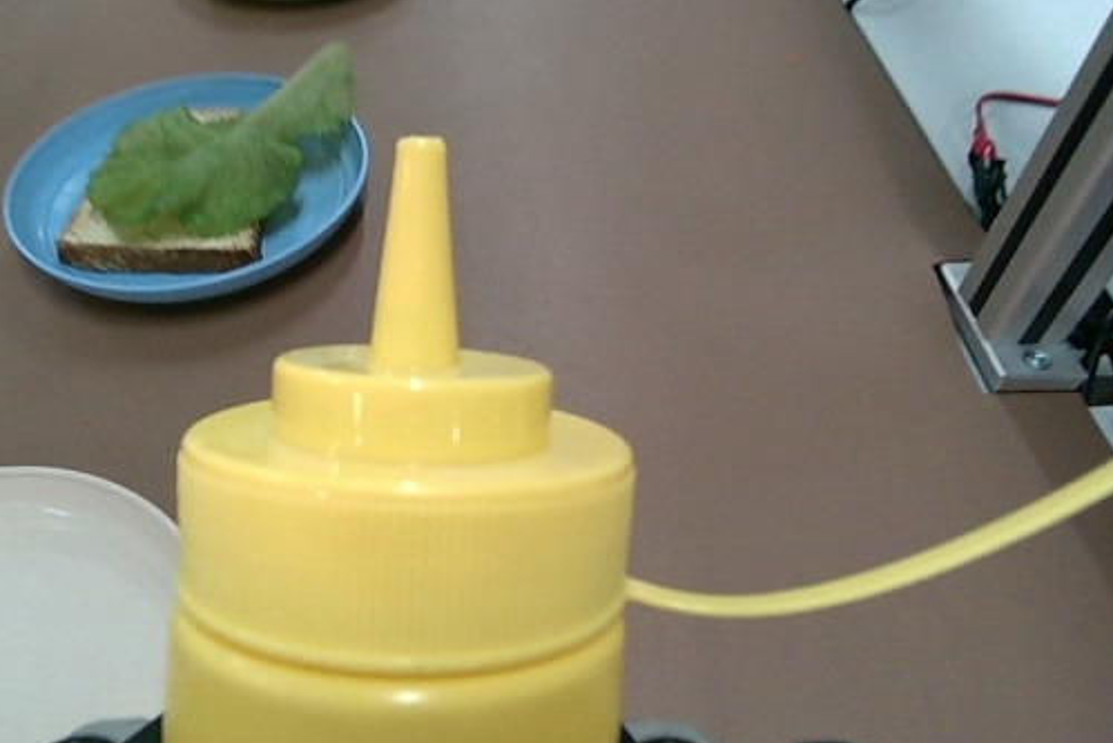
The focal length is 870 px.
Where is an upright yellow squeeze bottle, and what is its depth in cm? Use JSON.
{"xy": [400, 603], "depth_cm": 9.4}
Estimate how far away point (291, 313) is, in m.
0.436
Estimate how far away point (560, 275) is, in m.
0.452
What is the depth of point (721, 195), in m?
0.497
